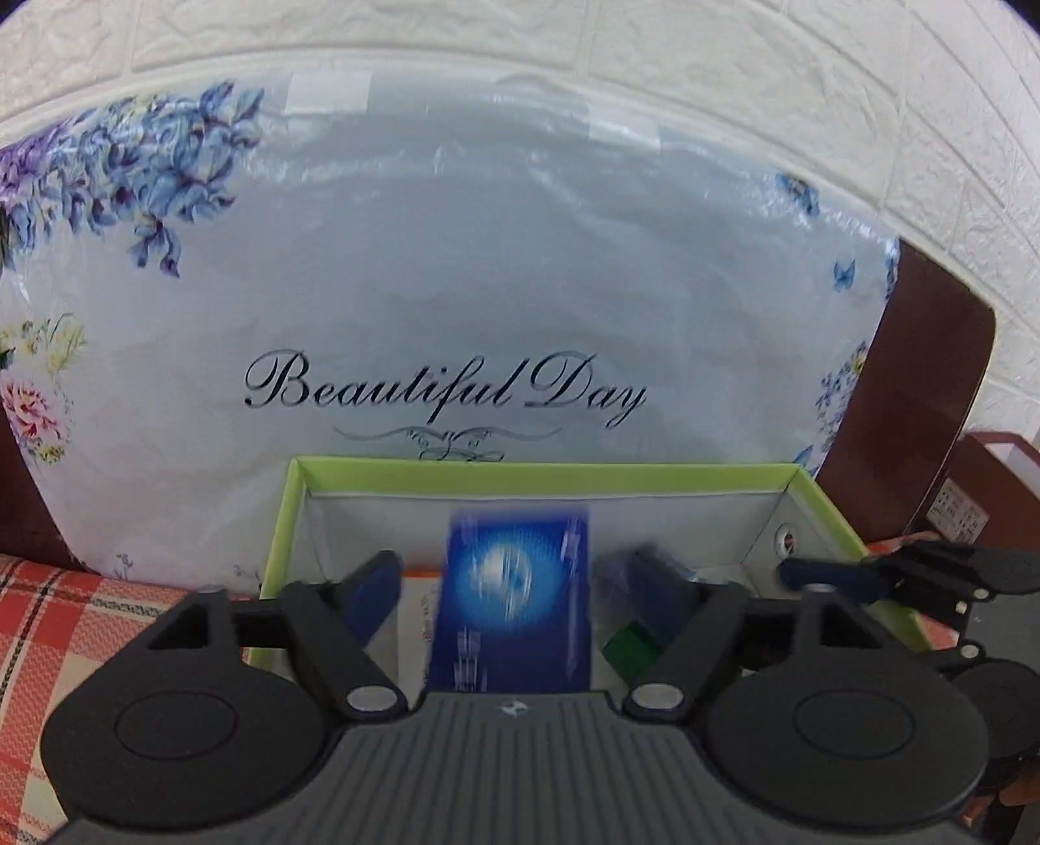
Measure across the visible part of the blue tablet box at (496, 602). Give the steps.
Real span ~ 4.0 cm
Opposite edges: (440, 602), (588, 602)
Apparent span = 588 - 440 = 148 px
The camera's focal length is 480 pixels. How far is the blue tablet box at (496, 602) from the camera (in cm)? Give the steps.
Depth = focal length * real span / apparent span = 480 * 4.0 / 148 = 13.0 cm
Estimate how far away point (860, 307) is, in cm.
20.9
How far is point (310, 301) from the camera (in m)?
0.16
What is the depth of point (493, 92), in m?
0.14
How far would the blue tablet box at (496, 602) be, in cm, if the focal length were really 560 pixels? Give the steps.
Depth = focal length * real span / apparent span = 560 * 4.0 / 148 = 15.1 cm
